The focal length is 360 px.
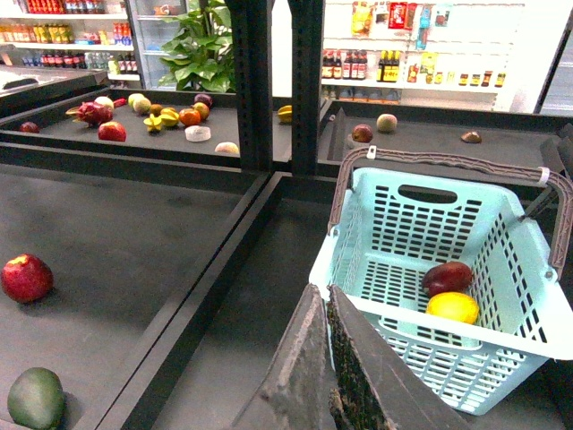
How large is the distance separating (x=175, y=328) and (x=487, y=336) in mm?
412

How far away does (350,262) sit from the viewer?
626 mm

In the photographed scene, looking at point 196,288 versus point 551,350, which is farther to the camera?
point 196,288

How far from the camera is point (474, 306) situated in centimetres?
57.1

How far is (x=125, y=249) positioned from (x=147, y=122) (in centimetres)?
84.7

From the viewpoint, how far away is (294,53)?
815 millimetres

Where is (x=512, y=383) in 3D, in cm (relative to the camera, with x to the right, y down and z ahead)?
(26.0, 18.8, 40.6)

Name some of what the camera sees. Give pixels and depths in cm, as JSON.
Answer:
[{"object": "red fruit", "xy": [26, 277], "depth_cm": 63.0}, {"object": "lemon", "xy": [452, 307], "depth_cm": 56.6}]

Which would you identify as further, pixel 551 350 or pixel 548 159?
pixel 548 159

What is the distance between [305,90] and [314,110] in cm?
5.4

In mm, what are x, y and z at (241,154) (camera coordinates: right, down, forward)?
(-123, -179, 979)

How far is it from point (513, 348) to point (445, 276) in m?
0.279

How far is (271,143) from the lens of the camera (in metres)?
0.987

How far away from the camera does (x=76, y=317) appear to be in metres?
0.622

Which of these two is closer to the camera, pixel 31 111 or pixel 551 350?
pixel 551 350

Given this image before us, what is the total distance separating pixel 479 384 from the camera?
0.430 metres

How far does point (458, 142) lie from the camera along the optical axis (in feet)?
4.565

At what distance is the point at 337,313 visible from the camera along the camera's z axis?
0.085m
